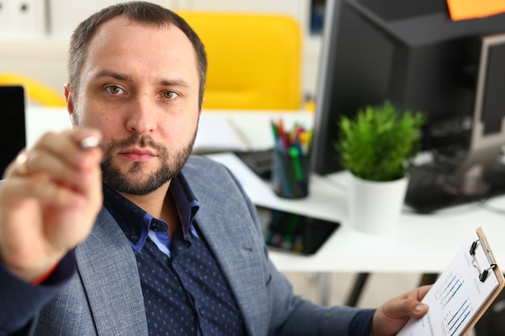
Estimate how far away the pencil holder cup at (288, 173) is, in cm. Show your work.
Edges: (288, 154), (288, 198)
Real span ≈ 11.3 cm
Apparent span = 198 - 154 = 44 px
Focal length ≈ 670 px
Depth = focal length * real span / apparent span = 670 * 11.3 / 44 = 172.1 cm
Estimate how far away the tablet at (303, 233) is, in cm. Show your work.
Edges: (256, 208), (339, 225)
Real span ≈ 19.8 cm
Apparent span = sqrt((339 - 256)^2 + (225 - 208)^2) = 85 px
Depth = focal length * real span / apparent span = 670 * 19.8 / 85 = 156.1 cm
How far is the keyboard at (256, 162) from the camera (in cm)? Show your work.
Edges: (234, 152), (273, 152)
Real span ≈ 11.2 cm
Apparent span = 273 - 234 = 39 px
Depth = focal length * real span / apparent span = 670 * 11.2 / 39 = 192.4 cm
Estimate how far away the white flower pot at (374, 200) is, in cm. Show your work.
Edges: (379, 181), (379, 234)
Real span ≈ 12.5 cm
Apparent span = 234 - 181 = 53 px
Depth = focal length * real span / apparent span = 670 * 12.5 / 53 = 158.0 cm
